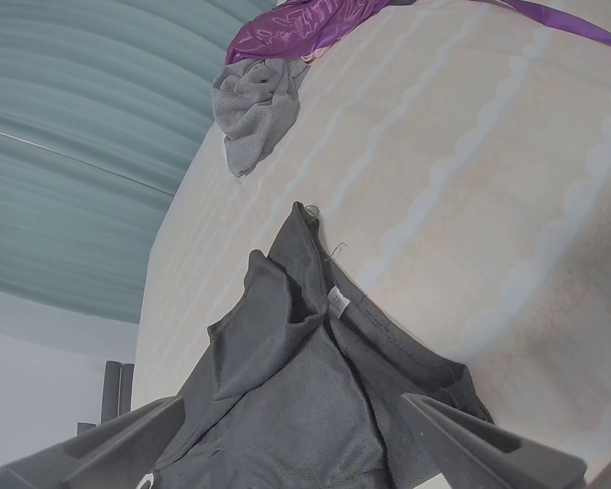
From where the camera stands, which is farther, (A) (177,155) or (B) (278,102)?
(A) (177,155)

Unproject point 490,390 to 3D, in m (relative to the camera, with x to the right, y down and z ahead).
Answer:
(0.090, 0.064, 0.082)

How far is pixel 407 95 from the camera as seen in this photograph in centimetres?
18.9

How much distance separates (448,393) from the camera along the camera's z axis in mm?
91

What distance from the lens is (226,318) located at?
24.7cm

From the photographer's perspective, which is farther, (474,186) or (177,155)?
(177,155)

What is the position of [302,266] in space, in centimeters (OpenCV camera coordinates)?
(-0.2, 1.7, 19.0)

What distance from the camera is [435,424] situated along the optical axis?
57mm

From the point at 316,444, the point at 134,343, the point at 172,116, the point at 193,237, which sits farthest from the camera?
the point at 134,343

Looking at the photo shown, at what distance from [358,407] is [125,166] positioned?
5.906 feet

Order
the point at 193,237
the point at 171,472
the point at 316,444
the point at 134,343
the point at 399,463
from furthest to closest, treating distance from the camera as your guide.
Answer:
1. the point at 134,343
2. the point at 193,237
3. the point at 171,472
4. the point at 316,444
5. the point at 399,463

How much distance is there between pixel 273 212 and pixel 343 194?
104mm

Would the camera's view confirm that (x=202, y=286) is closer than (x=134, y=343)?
Yes

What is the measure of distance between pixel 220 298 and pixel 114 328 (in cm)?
257.4

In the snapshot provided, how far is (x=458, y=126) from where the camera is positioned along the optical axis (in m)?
0.144

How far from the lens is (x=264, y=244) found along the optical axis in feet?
0.897

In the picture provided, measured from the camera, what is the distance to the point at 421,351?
114 mm

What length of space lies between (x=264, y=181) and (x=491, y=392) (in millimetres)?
331

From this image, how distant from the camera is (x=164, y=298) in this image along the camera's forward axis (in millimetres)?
606

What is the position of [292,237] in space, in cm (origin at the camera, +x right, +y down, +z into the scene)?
(-1.2, -0.6, 20.8)

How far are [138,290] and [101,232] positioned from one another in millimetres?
702

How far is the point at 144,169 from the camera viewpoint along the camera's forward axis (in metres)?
1.359

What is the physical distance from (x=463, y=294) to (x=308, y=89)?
1.204 feet
